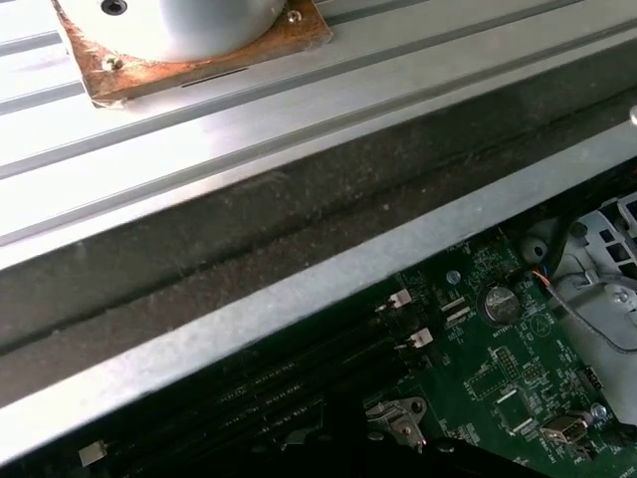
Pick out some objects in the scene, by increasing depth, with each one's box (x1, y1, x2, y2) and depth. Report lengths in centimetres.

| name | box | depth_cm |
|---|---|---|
| green circuit board | [369, 231, 637, 478] | 19.6 |
| silver metal cylinder | [59, 0, 286, 62] | 21.9 |

